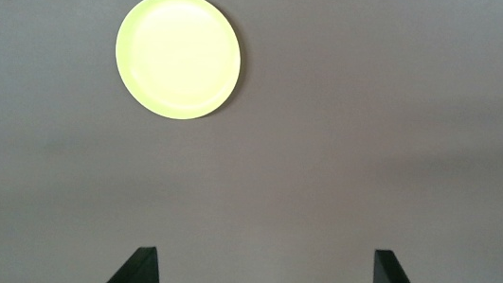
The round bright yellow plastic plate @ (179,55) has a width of 186 mm.
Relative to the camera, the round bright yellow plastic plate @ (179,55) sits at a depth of 549 mm.
